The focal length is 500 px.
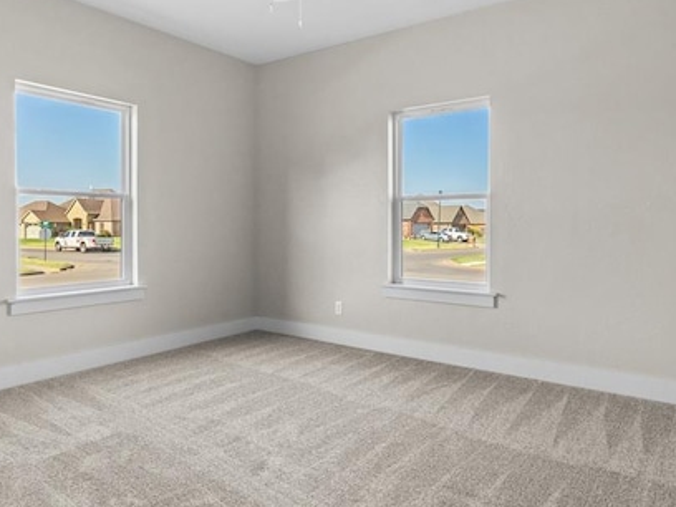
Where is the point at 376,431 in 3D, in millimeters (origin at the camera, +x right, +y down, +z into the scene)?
(216, 976, 2795)

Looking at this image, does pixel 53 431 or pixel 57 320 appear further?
pixel 57 320

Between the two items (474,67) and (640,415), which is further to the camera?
(474,67)

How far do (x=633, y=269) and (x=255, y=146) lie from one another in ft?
12.1

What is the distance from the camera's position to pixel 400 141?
14.5 feet

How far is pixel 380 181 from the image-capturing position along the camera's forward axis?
4460mm

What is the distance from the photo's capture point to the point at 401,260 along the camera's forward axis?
450 centimetres

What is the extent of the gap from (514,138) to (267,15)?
217 cm

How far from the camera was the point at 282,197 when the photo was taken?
5127 millimetres

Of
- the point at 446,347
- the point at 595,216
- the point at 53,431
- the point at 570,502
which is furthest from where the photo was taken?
the point at 446,347

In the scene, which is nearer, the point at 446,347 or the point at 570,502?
the point at 570,502

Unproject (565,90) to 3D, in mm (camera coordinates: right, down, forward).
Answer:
(1602, -1150, 3471)

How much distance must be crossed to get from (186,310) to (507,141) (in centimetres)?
315

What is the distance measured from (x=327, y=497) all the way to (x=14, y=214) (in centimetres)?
292

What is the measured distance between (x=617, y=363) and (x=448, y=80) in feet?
8.00

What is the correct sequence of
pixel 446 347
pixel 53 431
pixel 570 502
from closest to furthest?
pixel 570 502
pixel 53 431
pixel 446 347

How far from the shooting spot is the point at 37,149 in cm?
372

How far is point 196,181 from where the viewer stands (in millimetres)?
4718

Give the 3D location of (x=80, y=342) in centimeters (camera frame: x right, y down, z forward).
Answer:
(-197, 67, 391)

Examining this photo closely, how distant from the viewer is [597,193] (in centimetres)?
338

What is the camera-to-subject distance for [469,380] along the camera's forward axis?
3.67 metres

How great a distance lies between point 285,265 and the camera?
202 inches

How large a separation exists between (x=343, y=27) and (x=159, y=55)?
1.61 metres
